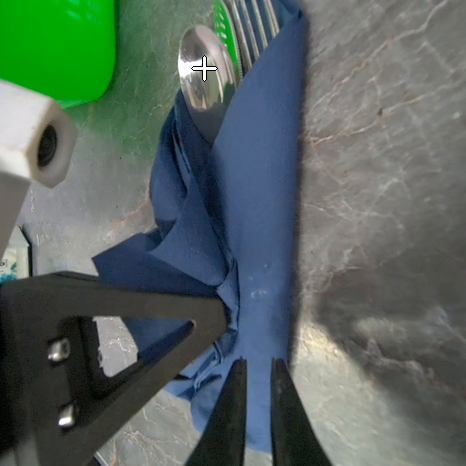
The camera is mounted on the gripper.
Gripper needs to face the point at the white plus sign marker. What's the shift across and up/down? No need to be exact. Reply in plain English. Needs 2 cm to the left and 9 cm up to point at the point at the white plus sign marker.
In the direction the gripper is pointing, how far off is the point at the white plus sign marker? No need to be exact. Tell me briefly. 8 cm more.
